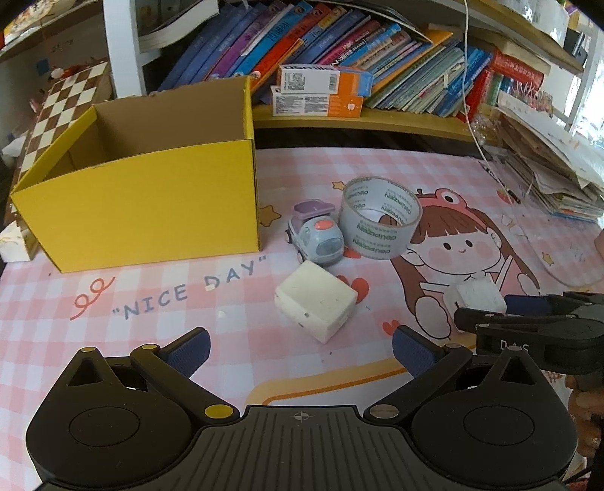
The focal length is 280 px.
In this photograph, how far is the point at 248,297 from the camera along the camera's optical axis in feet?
0.78

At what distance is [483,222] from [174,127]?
45.6 cm

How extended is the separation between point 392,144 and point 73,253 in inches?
25.11

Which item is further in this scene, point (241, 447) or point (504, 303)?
point (504, 303)

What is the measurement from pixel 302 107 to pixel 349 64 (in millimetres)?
122

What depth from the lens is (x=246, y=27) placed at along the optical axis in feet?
1.05

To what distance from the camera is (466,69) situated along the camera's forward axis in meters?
0.40

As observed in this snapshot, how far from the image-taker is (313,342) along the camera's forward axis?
21.5cm

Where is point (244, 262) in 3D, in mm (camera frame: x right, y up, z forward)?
(-54, -2, 262)

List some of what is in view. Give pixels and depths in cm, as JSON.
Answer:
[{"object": "yellow cardboard box", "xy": [150, 211], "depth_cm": 20.5}, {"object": "pink checked mat", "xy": [150, 328], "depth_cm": 20.9}, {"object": "small blue-grey toy car", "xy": [316, 235], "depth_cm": 23.9}]

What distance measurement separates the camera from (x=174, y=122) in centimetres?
33.5

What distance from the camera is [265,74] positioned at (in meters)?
0.38

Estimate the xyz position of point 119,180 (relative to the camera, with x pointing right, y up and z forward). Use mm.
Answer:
(-139, 61, 175)

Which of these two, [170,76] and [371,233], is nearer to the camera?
[371,233]

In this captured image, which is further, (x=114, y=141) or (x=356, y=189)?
(x=114, y=141)

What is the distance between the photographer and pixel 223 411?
2.37 inches

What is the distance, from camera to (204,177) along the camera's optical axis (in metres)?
0.19

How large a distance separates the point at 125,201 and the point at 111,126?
23.1 centimetres
